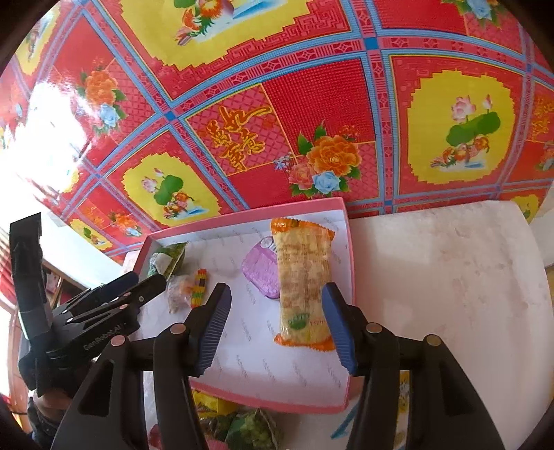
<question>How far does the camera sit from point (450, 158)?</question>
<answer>~12.6 cm</answer>
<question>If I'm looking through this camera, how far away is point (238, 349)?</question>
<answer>~16.9 cm</answer>
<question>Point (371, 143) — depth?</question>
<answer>~13.8 cm</answer>
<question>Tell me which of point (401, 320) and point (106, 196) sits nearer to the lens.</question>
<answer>point (401, 320)</answer>
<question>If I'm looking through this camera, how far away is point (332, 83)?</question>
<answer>~10.5 cm</answer>
